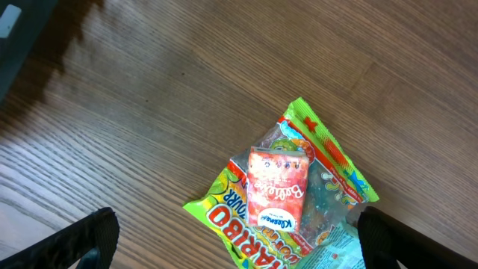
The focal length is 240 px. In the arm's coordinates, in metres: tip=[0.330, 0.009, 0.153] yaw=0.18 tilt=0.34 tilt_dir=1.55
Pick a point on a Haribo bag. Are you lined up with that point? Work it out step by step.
Haribo bag: pixel (263, 247)
Going straight down, the gripper lands at: (228, 146)
Gap right in the picture ≈ 0.036 m
Gap up in the picture ≈ -0.101 m
Picture right, in the arm's axes = (cos(yaw), sin(yaw)) = (cos(0.18), sin(0.18)) = (0.984, 0.179)
Picture up, in the arm's axes = (-sin(yaw), cos(yaw)) = (-0.179, 0.984)
Move = gap right × picture right + gap up × picture up = 0.036 × (0.984, 0.179) + (-0.101) × (-0.179, 0.984) = (0.054, -0.093) m
Goal = tip + move = (0.330, 0.009) + (0.054, -0.093) = (0.384, -0.084) m
Length of the move = √(0.054² + (-0.093)²) = 0.108 m
Lined up (within 0.02 m)? 0.108 ≥ 0.02, so no
